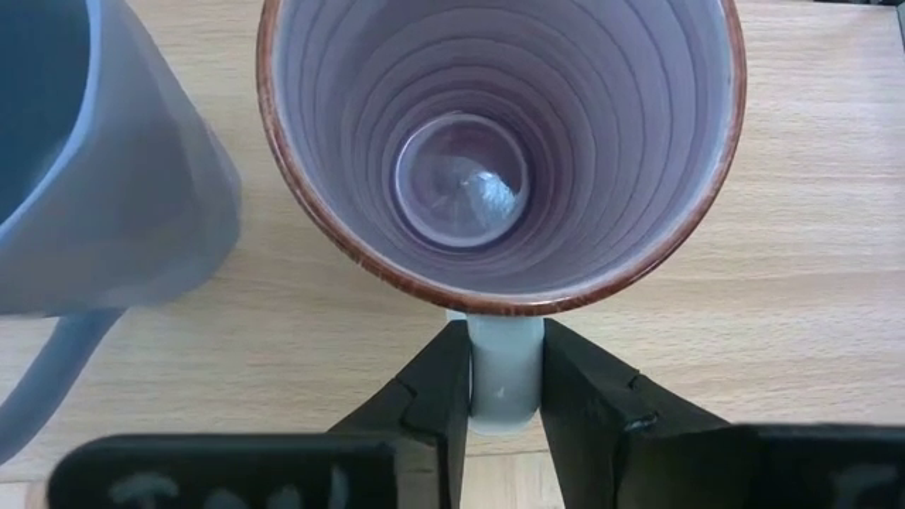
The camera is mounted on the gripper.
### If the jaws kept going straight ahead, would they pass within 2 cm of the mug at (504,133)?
no

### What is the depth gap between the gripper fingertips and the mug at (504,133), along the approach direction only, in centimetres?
approx. 6.2 cm

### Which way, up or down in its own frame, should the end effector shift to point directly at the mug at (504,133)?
up

